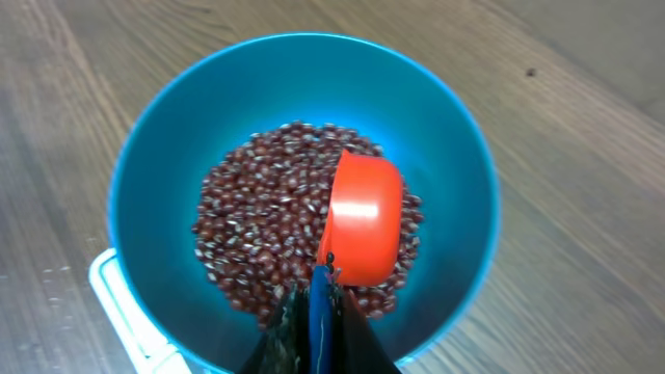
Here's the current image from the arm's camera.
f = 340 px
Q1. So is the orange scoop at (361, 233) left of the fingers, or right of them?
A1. right

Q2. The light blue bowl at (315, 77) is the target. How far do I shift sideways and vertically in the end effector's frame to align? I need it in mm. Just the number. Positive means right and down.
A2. [-10, -46]

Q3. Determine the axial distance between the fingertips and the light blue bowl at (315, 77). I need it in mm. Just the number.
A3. 140

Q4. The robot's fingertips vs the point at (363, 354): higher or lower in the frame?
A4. higher

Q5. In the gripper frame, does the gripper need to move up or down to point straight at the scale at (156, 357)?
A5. down

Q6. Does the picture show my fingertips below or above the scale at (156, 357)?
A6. above

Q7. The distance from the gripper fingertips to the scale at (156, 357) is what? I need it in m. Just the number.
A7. 0.153

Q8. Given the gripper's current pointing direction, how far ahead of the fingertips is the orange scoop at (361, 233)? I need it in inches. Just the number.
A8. 1.8

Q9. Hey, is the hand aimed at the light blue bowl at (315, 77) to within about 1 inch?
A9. nope

